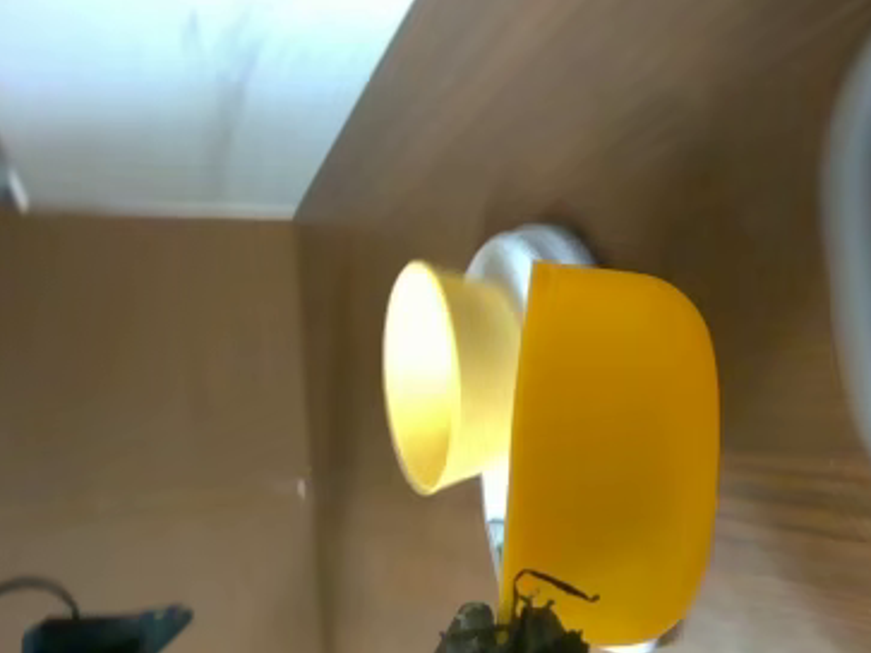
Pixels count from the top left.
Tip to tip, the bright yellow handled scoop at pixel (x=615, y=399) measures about 60 mm.
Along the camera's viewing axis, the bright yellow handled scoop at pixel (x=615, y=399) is 120 mm out.
